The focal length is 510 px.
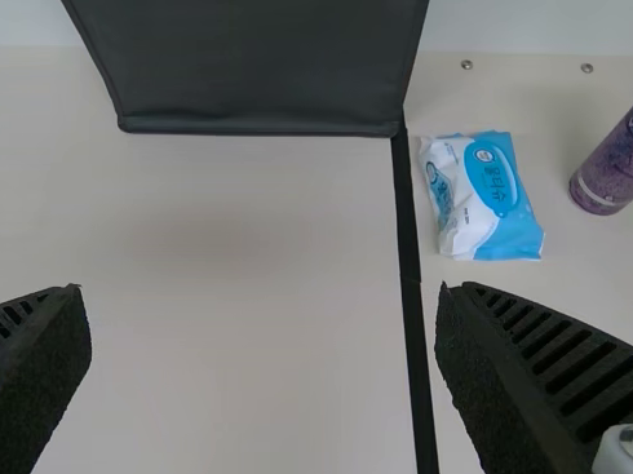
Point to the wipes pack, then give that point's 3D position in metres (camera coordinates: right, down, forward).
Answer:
(482, 195), at (0.145, -0.036, 0.453)

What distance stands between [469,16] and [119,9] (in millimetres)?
373

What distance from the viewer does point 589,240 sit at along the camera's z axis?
19.71 inches

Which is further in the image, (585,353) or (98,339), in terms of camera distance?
(98,339)

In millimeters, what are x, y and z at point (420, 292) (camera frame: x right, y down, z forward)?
(95, 51, 466)

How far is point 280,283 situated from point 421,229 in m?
0.148

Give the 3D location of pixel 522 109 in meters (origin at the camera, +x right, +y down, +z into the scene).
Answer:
(0.229, -0.142, 0.580)

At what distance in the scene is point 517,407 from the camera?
0.076 m

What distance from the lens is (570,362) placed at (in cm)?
8.3

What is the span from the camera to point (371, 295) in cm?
46.3

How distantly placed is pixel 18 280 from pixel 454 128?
0.465 meters

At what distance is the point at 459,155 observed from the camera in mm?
476

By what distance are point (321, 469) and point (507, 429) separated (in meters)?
0.348

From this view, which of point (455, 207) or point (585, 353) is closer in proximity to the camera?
point (585, 353)

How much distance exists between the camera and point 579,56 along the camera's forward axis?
624mm

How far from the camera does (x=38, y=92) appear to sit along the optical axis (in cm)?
56.3

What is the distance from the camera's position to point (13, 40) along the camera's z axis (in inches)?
23.22

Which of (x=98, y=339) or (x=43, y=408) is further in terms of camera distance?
(x=98, y=339)
